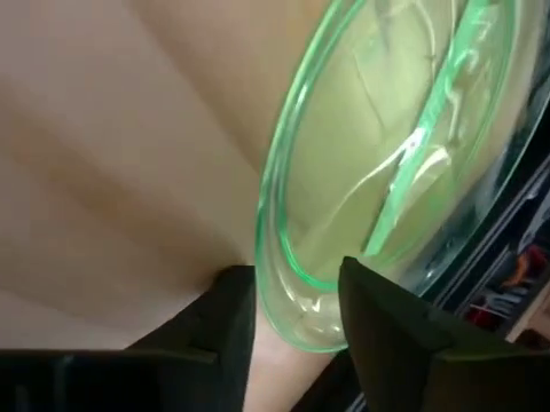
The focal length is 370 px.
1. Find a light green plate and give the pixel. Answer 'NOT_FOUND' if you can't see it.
[405, 149]
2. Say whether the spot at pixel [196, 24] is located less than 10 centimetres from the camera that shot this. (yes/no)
Yes.
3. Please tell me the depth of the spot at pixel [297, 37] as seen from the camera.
Approx. 8.2 centimetres.
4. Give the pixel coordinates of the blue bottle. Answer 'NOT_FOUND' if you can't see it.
NOT_FOUND
